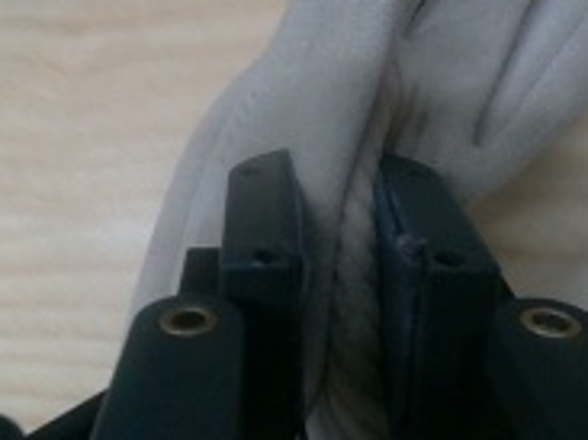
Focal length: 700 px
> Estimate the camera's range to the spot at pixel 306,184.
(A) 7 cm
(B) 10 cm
B
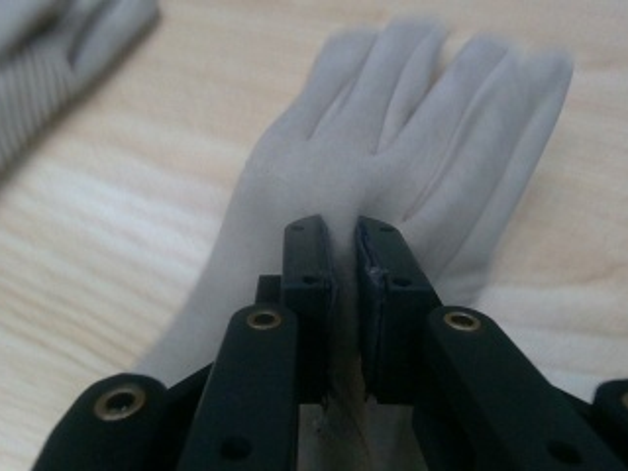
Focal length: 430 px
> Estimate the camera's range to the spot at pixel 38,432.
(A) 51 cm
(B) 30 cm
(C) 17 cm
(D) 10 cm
D
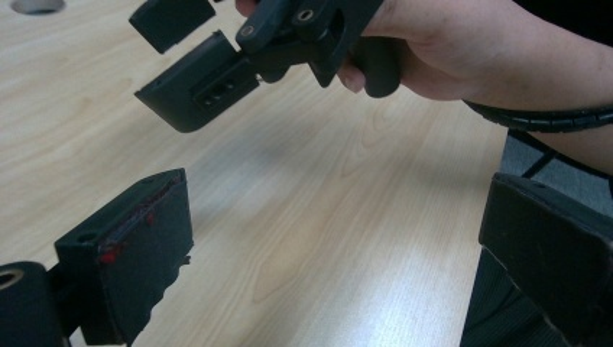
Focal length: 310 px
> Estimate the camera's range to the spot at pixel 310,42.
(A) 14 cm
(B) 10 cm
B
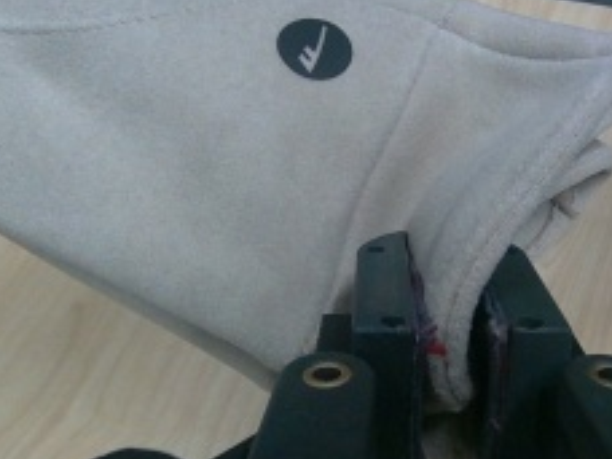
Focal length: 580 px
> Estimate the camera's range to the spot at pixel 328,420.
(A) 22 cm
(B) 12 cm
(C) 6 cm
C
